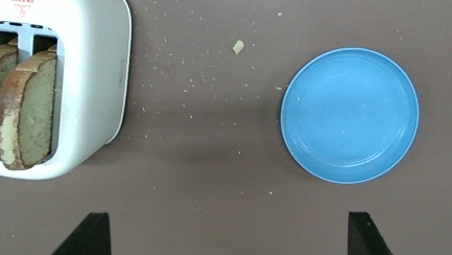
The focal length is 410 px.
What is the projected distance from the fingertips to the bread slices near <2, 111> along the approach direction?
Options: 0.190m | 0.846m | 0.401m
0.190m
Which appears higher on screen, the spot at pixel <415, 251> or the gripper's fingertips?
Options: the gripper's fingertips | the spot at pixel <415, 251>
the gripper's fingertips
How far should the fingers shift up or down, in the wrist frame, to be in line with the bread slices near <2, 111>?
up by 0.008m
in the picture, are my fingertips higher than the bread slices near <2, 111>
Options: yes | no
no
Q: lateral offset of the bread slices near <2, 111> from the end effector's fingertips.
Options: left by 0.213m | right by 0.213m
left by 0.213m
